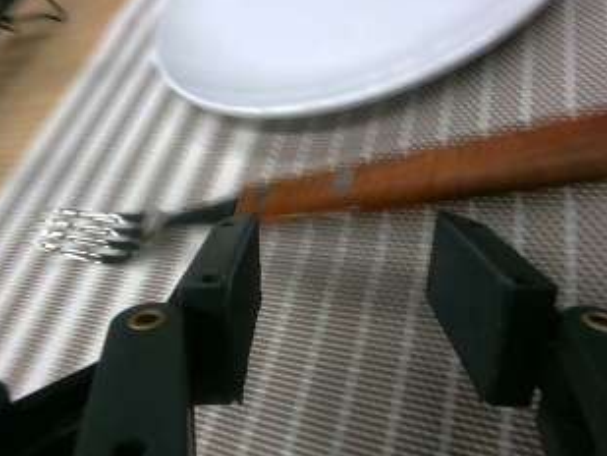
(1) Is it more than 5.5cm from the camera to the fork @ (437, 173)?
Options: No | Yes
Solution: Yes
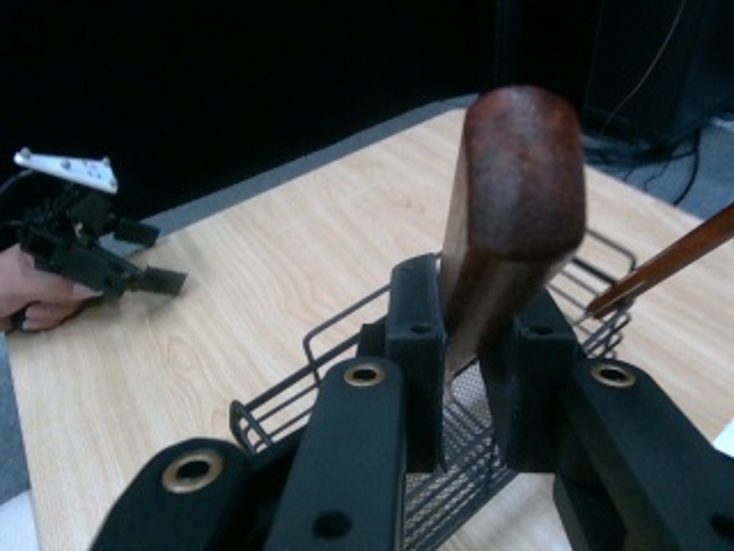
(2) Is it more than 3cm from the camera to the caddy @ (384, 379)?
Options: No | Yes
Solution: Yes
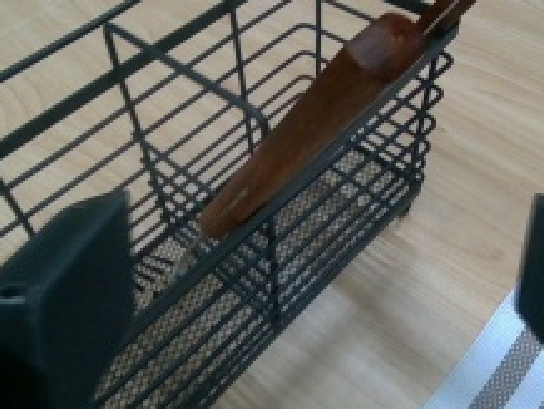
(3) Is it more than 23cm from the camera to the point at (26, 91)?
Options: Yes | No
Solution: Yes
